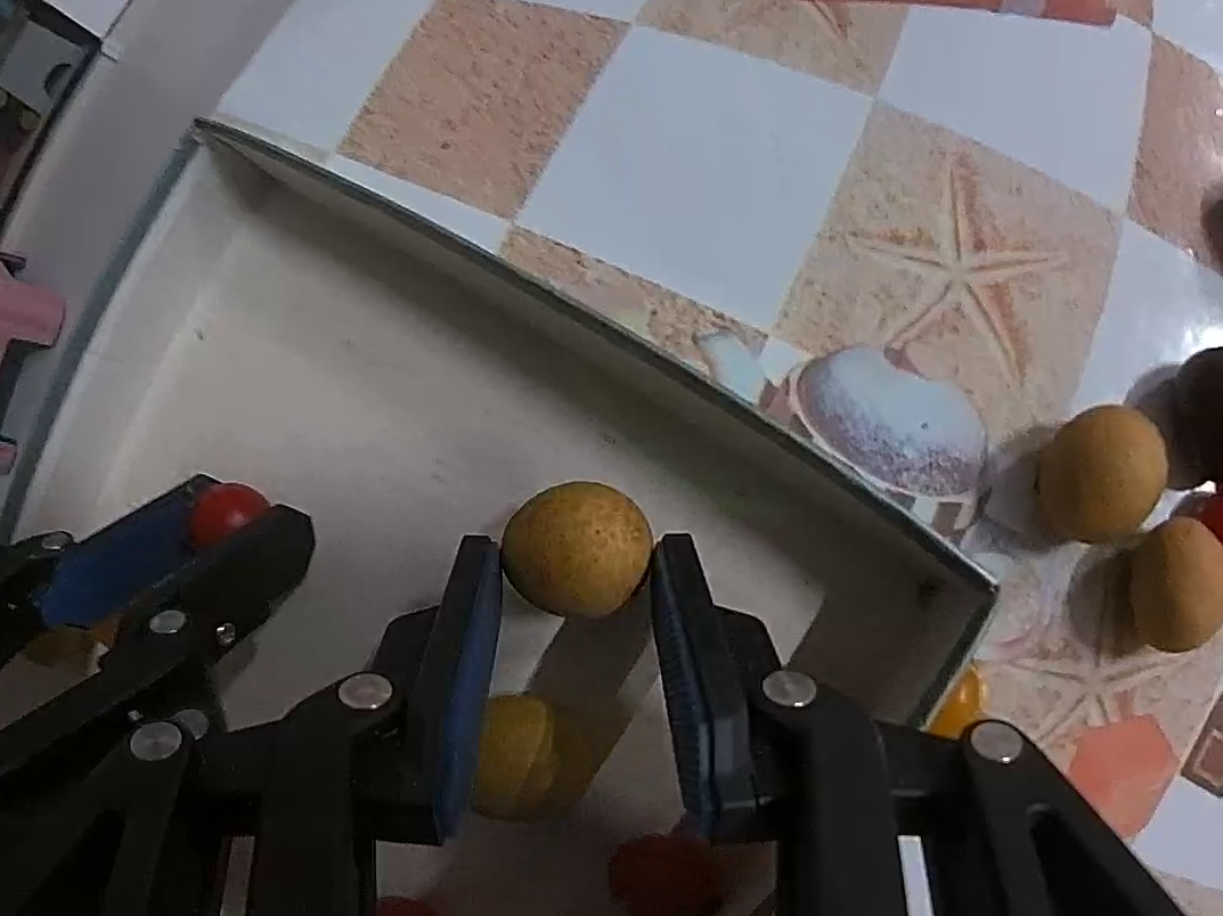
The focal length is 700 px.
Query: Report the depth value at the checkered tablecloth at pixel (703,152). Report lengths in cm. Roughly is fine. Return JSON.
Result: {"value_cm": 15}
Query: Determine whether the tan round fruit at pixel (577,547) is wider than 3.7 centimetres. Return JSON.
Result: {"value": false}
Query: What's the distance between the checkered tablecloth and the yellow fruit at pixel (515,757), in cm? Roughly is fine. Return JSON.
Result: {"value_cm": 13}
